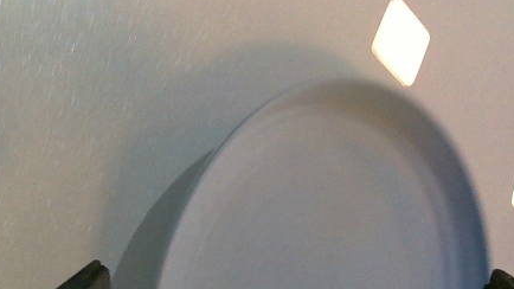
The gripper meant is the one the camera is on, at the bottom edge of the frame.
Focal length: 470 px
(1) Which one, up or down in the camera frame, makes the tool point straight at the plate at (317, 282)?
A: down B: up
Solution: A
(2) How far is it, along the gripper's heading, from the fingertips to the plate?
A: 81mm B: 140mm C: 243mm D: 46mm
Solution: A
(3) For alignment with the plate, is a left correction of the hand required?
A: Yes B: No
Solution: B
